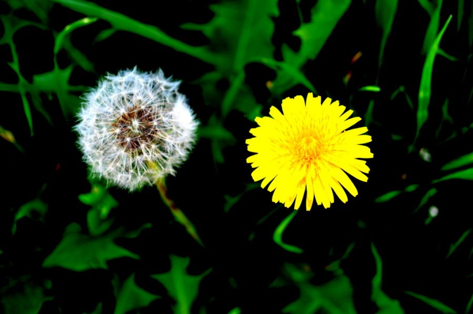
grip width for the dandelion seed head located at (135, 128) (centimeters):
4.1
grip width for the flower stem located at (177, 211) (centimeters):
0.4
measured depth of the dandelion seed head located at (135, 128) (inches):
6.1
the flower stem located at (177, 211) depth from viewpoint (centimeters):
18.1
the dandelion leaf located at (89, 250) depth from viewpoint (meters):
0.169
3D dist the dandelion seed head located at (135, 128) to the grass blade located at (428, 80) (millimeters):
105
